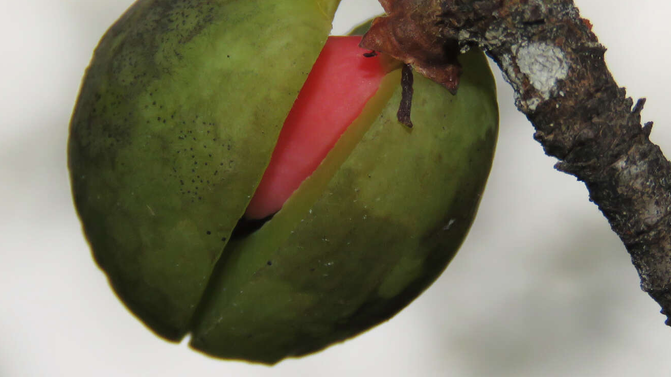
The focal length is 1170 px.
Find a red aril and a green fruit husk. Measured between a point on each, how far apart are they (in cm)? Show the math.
Red aril: at (317, 119), depth ≈ 6.1 cm
Green fruit husk: at (218, 148), depth ≈ 5.7 cm
Gap across the image ≈ 0.5 cm
Depth gap = 6.1 − 5.7 = 0.4 cm
Straight-line distance = √(gap across the image² + depth gap²) = √(0.5² + 0.4²) = 0.6 cm
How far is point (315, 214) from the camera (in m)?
0.057
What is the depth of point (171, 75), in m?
0.058
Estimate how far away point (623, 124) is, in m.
0.054
